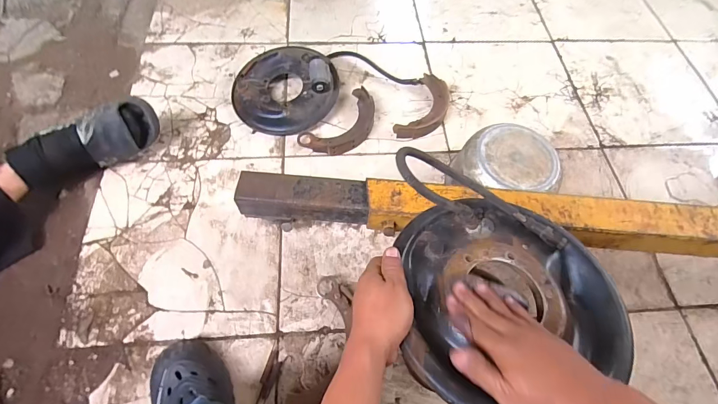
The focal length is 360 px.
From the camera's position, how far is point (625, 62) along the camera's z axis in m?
1.059

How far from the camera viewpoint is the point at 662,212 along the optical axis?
64.4 centimetres

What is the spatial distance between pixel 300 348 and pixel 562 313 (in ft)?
1.463

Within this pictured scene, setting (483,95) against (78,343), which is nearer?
(78,343)

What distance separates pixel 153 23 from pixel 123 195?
55.7cm

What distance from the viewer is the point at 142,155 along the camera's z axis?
0.840 m

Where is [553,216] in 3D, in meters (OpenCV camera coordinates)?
(0.340, 0.025, 0.633)

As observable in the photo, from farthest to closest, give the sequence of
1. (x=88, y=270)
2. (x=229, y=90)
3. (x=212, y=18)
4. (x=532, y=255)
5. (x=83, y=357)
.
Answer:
(x=212, y=18) → (x=229, y=90) → (x=88, y=270) → (x=83, y=357) → (x=532, y=255)

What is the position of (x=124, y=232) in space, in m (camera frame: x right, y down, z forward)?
(-0.486, 0.063, 0.752)

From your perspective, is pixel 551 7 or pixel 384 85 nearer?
pixel 384 85

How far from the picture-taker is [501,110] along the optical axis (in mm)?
957

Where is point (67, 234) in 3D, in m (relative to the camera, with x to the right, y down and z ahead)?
(-0.598, 0.067, 0.744)

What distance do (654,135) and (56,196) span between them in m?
1.431

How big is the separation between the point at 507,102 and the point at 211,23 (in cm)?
86.8

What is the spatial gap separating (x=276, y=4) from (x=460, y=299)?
1.059 metres

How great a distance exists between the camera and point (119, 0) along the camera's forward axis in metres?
1.061

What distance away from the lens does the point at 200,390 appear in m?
0.572

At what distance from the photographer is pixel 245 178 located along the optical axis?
0.634 meters

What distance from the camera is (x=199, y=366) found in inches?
23.40

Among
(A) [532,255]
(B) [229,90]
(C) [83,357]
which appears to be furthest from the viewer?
(B) [229,90]

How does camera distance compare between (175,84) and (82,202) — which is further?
(175,84)

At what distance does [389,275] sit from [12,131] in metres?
0.946

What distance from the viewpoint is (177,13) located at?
3.474 feet
